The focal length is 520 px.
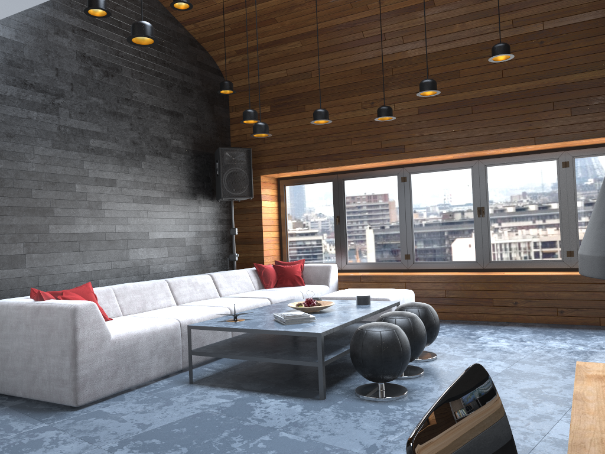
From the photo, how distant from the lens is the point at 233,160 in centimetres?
701

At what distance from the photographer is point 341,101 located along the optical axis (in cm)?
688

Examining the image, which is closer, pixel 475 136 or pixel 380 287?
pixel 475 136

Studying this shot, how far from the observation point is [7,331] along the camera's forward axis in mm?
3688

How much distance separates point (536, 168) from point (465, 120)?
103cm

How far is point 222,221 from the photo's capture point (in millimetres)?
7479

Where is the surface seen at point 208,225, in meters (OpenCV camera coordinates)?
(-1.29, -0.01, 7.21)

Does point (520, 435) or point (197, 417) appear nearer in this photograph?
point (520, 435)

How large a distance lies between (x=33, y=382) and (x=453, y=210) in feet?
16.5

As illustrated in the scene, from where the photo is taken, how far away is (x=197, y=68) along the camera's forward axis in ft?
23.5

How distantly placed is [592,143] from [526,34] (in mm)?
1420

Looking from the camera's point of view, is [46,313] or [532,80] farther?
[532,80]

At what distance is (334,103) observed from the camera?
22.7 feet

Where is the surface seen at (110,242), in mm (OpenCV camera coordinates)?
(-2098, 176, 5715)

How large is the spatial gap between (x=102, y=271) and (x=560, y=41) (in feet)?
18.1

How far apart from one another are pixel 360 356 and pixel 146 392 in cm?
156

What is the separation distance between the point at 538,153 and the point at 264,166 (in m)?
3.56

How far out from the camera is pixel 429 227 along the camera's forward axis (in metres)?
6.79

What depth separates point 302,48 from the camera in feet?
22.7

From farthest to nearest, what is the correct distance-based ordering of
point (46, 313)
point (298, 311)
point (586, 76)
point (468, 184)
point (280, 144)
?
point (280, 144) > point (468, 184) > point (586, 76) > point (298, 311) > point (46, 313)

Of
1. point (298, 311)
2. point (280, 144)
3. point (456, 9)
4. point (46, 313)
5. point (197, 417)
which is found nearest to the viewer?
point (197, 417)

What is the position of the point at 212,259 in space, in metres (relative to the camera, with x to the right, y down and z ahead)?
(-1.25, 0.47, 7.24)

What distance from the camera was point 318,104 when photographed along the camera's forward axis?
7.04 m
